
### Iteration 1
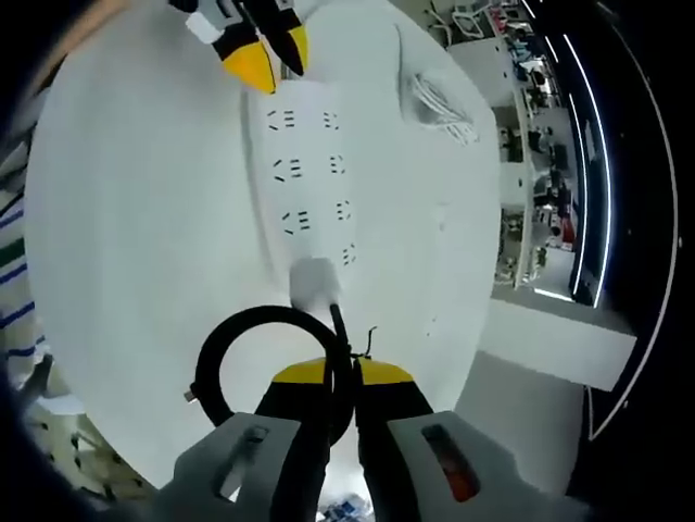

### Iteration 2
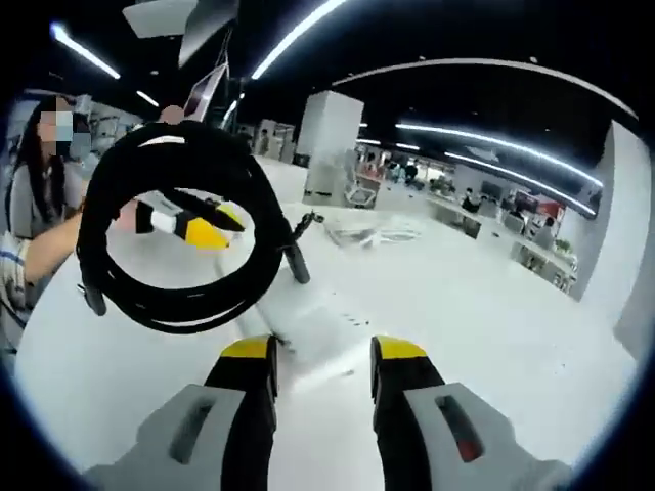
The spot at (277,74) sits 134.0 inches from the camera.
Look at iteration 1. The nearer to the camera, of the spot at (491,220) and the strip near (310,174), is the strip near (310,174).
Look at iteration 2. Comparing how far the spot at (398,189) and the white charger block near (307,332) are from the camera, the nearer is the white charger block near (307,332).
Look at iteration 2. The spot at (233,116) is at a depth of 48.1 inches.
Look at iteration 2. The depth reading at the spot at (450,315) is 9.7 inches.
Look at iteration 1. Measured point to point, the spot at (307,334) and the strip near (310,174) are 6.9 inches apart.
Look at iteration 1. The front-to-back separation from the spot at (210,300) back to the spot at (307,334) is 3.1 inches.
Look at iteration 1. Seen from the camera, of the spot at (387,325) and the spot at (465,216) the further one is the spot at (465,216).
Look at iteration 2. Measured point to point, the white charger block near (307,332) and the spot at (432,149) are 220.8 inches apart.
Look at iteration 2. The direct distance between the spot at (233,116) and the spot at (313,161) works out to 119.8 inches.
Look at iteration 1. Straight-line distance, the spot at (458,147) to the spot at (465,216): 6.9 inches.
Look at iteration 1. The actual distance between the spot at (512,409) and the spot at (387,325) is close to 111.6 inches.
